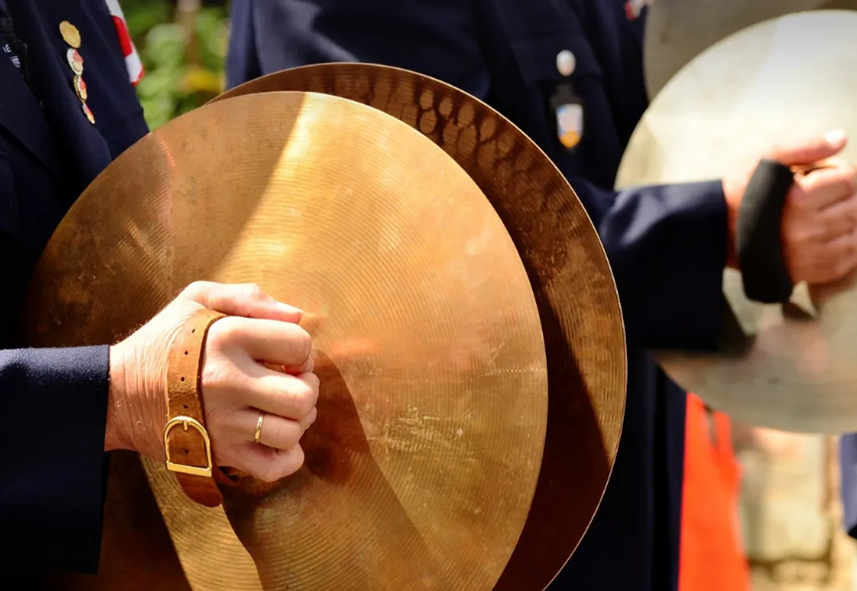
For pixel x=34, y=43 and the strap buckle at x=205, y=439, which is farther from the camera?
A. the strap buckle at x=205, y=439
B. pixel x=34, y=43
B. pixel x=34, y=43
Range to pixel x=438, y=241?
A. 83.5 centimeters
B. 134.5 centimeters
A. 83.5 centimeters
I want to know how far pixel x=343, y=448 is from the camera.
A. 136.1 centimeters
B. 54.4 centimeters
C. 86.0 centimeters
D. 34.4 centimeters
C. 86.0 centimeters
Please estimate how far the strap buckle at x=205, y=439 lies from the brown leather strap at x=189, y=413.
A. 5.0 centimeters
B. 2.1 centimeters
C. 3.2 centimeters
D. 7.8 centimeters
B. 2.1 centimeters
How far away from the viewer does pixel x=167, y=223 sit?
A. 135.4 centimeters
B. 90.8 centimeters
B. 90.8 centimeters
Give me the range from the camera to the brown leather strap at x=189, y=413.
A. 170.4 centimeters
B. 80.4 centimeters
B. 80.4 centimeters
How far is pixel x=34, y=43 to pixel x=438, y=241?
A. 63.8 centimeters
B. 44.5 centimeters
B. 44.5 centimeters
